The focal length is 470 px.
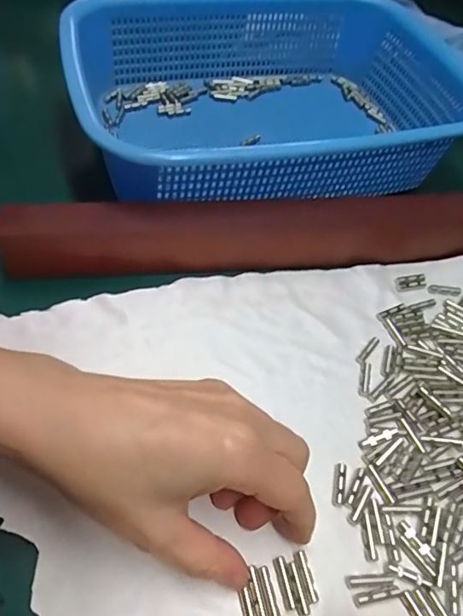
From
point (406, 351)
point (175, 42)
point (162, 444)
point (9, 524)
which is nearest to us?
point (162, 444)

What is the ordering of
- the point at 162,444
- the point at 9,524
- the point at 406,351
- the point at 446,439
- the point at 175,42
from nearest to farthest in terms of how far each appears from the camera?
the point at 162,444 < the point at 9,524 < the point at 446,439 < the point at 406,351 < the point at 175,42

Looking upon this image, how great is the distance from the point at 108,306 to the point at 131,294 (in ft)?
0.06

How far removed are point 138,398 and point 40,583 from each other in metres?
0.09

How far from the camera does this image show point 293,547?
0.22 m

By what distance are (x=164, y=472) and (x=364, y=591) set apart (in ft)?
0.37

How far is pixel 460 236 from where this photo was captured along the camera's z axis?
33.4 cm

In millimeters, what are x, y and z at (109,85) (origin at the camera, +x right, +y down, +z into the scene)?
(-105, -192, 402)

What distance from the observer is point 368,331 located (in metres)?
0.30

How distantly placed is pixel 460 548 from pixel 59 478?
18.6 centimetres

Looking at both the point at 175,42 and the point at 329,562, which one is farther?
the point at 175,42

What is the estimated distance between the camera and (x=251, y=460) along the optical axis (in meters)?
0.18

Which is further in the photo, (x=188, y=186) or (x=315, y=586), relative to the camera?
(x=188, y=186)

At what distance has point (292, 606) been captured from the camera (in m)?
0.20

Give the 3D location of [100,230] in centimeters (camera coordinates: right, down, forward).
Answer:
(-7.7, -4.5, 27.1)

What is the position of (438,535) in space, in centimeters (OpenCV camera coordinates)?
(9.7, 10.7, 23.0)

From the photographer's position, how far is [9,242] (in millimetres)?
259

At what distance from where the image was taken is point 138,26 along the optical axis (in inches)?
15.02

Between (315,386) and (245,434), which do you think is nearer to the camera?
(245,434)

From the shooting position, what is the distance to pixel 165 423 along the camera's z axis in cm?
17.5

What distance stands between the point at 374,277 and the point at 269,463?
7.32 inches

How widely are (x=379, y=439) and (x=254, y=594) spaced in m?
0.10

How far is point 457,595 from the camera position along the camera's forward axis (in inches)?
8.51
